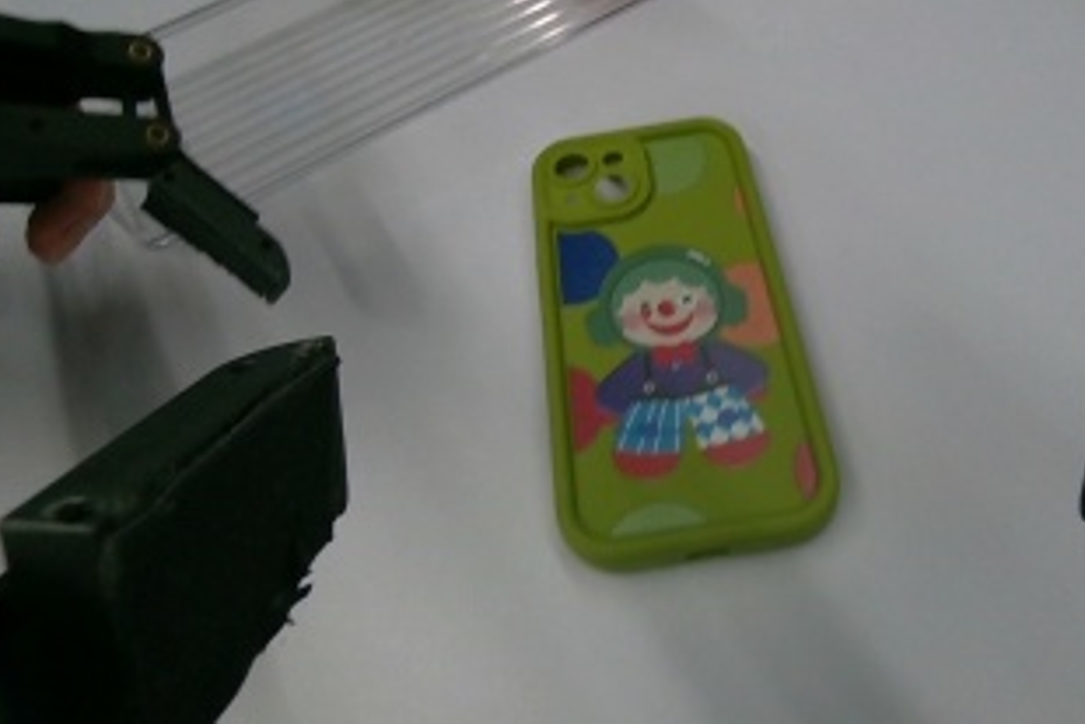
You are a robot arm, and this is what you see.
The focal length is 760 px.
Not the length, the width: how wide is the lime-green phone case at x=694, y=470 in centimetres?
Answer: 7.3
Camera distance of the lime-green phone case at x=694, y=470 in centimetres?
Answer: 20.4
